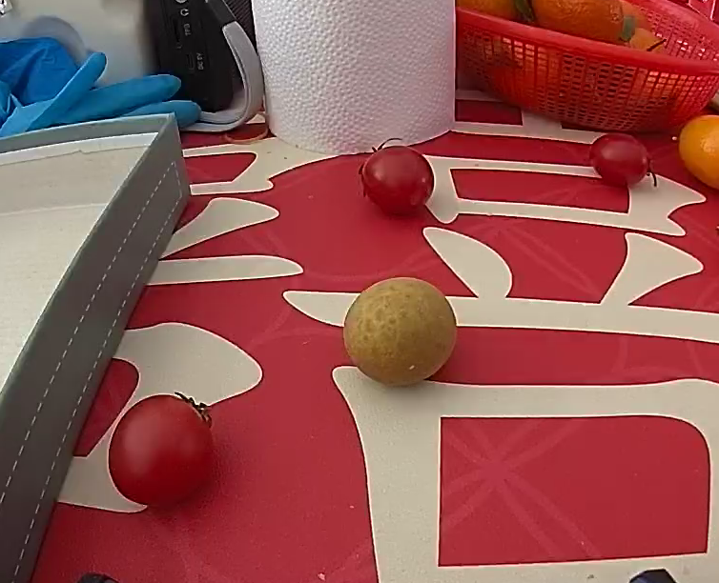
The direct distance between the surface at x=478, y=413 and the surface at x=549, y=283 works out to 2 inches.
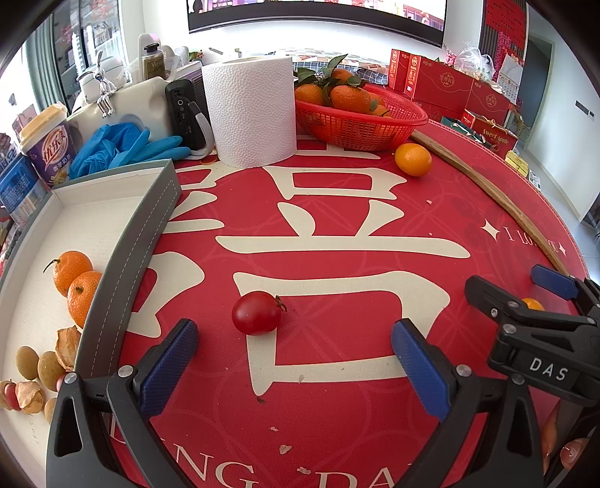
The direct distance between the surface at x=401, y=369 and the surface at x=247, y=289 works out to 4 inches.
